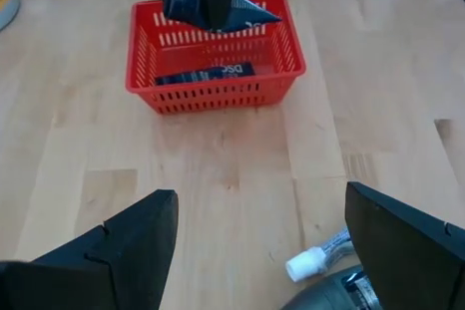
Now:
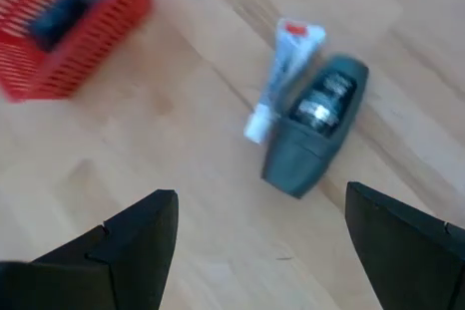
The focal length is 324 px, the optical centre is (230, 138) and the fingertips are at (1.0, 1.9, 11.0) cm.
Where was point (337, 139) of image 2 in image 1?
out of view
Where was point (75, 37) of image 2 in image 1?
[213, 82]
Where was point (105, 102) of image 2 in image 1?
[187, 139]
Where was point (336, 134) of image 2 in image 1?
out of view
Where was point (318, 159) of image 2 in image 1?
out of view
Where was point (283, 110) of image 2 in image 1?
[331, 269]
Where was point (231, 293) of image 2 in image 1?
out of view
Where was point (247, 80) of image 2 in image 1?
[315, 217]
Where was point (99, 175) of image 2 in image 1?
[135, 191]
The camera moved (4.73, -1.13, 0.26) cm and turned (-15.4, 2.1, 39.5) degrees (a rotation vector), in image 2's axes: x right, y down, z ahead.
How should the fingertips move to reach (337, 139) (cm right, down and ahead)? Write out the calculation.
Match in image 1: out of view, so can't triangulate
Depth ≈ 21.5 cm
Right of the camera = (x - centre x) × depth / focal length = (337 - 230) × 21.5 / 324 = 7.1 cm
Down from the camera = (y - centre y) × depth / focal length = (139 - 138) × 21.5 / 324 = 0.1 cm
Offset = (right, down, depth) - fingertips = (7.1, 0.1, 21.5) - (1.0, 1.9, 11.0) = (6.1, -1.8, 10.5) cm
Between the fingers? no
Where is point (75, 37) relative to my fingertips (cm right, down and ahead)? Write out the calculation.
Match in image 1: (213, 82)
Lens distortion: small
Corrected for the turn = (213, 82) rotated by (15.4, -2.1, -39.5) degrees = (135, 23)
Shift in x = 135 - 75 = 60 px
Pixels from centre = 135 - 230 = -95 px
Depth = (focal length × move right - pixels from centre × move ahead) / shift = (324 × 4.73 - (-95) × 0.26) / 60 = (1532.52 - (-24.7)) / 60 = 1557.22 / 60 = 26.0 cm
Right of the camera = (x - centre x) × depth / focal length = (75 - 230) × 26.0 / 324 = -12.4 cm
Down from the camera = (y - centre y) × depth / focal length = (37 - 138) × 26.0 / 324 = -8.1 cm
Offset = (right, down, depth) - fingertips = (-12.4, -8.1, 26.0) - (1.0, 1.9, 11.0) = (-13.4, -10.0, 15.0) cm
Between the fingers? no
